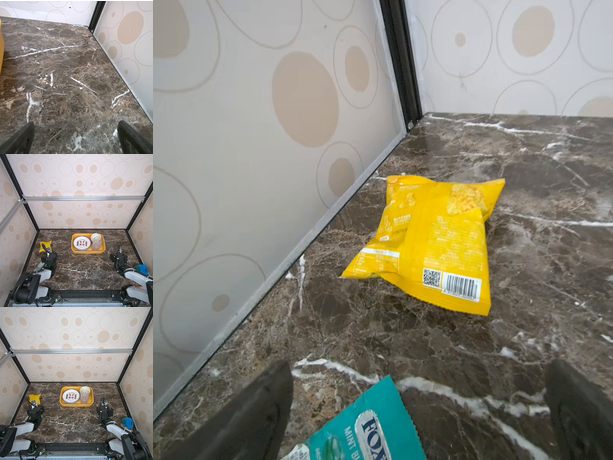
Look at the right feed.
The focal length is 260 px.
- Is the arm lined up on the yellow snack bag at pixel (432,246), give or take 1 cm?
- No
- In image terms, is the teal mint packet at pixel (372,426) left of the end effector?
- Yes
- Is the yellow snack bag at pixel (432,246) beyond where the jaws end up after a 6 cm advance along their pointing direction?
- Yes
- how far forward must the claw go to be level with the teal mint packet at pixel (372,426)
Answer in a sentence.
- Counting only the direction the gripper points, the teal mint packet at pixel (372,426) is ahead of the jaw tips by 3.3 cm.
